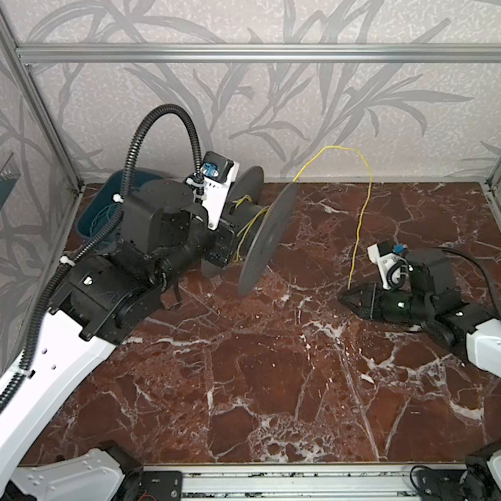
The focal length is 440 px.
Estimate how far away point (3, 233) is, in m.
0.956
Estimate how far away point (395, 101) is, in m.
1.094
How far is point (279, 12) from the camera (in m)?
0.926
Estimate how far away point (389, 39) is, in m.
0.973
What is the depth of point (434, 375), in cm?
89.4
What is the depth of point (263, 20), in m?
0.935
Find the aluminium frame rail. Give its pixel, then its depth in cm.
(29, 55), 95.9 cm
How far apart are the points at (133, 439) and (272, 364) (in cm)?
29.5
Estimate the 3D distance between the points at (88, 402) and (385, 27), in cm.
98.0
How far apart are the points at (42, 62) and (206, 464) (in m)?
0.913
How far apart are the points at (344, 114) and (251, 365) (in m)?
0.650
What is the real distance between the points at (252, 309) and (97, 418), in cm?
37.1
